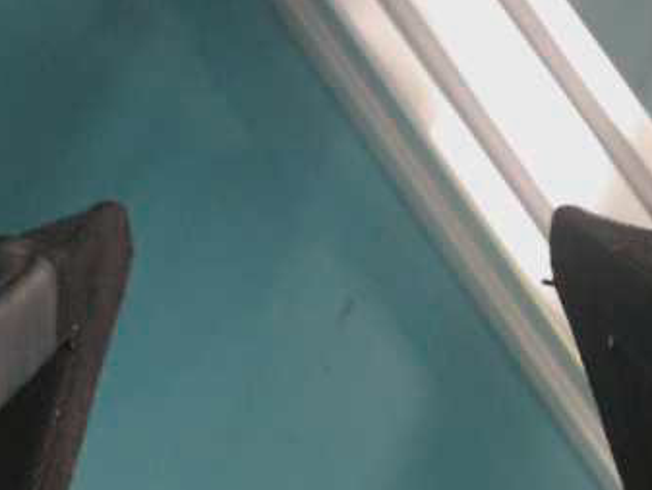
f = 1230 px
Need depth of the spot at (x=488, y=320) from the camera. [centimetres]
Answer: 30.5 centimetres
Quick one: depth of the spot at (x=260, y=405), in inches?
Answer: 11.2 inches
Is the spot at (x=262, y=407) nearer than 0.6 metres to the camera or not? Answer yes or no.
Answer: yes
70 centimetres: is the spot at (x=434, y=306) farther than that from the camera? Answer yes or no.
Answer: no
